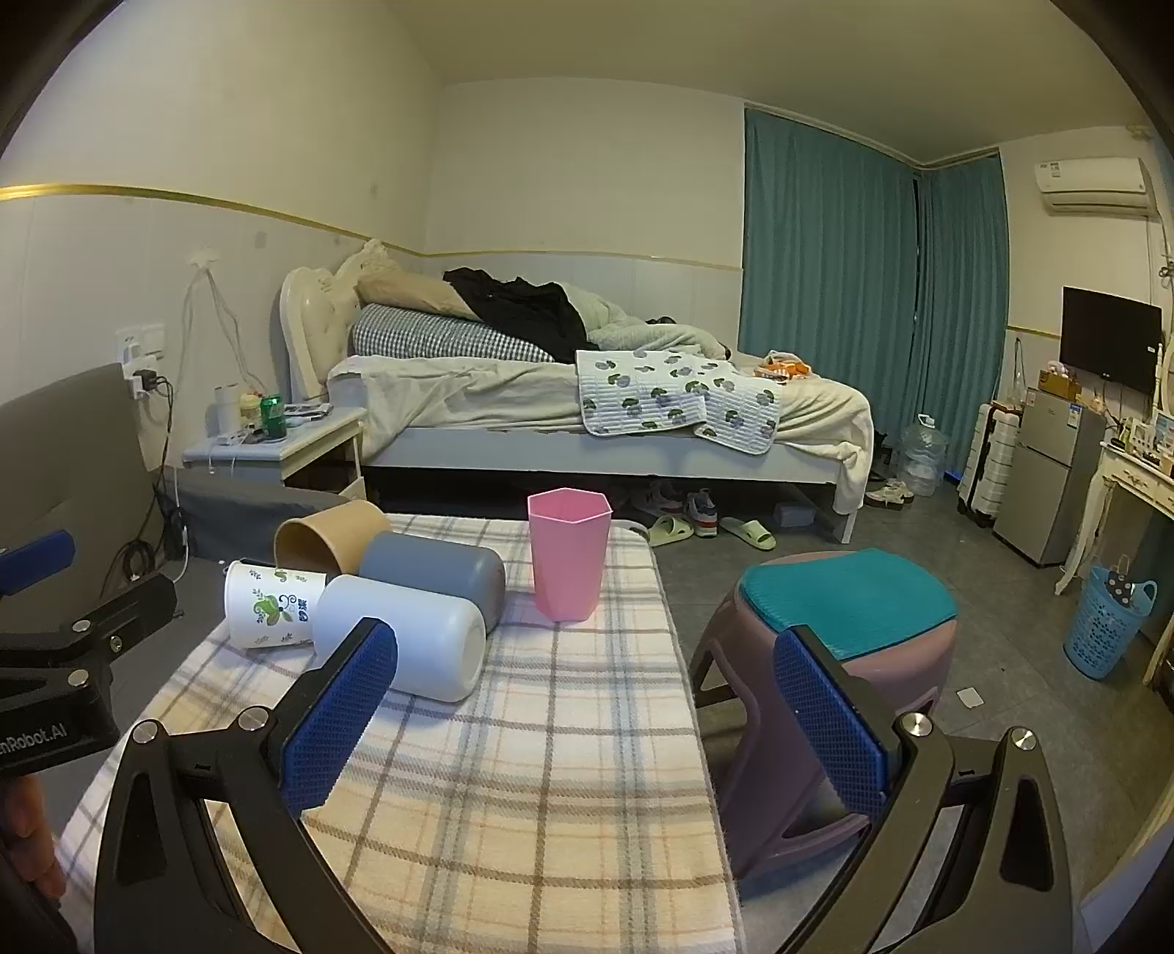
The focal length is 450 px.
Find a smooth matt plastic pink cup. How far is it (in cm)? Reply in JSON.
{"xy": [568, 552], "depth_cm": 33.2}
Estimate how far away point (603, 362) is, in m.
1.45
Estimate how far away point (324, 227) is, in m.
1.38
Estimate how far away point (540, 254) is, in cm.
253.8
